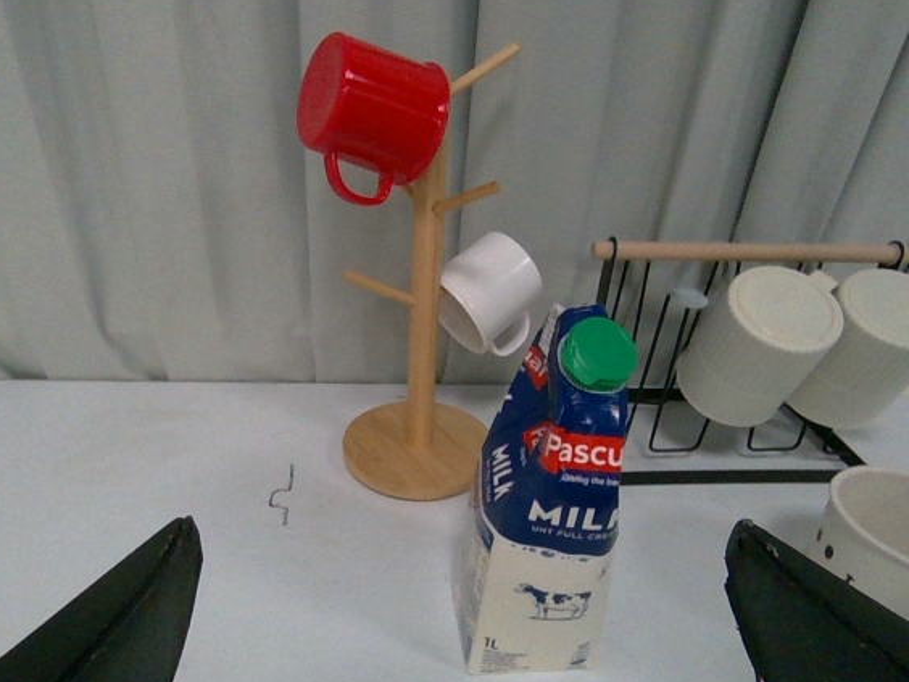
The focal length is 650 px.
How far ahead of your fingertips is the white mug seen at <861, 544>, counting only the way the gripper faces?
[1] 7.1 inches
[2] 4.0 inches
1

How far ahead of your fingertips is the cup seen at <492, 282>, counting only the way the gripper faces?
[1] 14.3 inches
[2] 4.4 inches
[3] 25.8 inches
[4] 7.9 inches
1

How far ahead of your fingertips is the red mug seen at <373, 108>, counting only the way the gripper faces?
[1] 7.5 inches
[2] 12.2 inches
2

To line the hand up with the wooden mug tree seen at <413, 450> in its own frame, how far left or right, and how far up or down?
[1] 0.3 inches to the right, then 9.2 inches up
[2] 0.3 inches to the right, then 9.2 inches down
2

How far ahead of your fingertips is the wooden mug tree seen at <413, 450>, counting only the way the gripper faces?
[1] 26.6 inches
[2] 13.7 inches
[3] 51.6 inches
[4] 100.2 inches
2

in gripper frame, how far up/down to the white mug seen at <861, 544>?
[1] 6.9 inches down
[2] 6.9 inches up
1

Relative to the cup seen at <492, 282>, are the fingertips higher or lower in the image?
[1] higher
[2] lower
2

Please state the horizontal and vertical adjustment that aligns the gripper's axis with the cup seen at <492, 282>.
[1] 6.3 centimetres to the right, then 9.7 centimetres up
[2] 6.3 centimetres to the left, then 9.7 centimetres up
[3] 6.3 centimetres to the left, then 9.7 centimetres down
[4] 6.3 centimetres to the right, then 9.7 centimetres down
4

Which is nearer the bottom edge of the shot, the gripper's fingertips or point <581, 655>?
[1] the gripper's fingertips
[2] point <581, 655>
2

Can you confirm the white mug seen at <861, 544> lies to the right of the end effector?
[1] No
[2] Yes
2

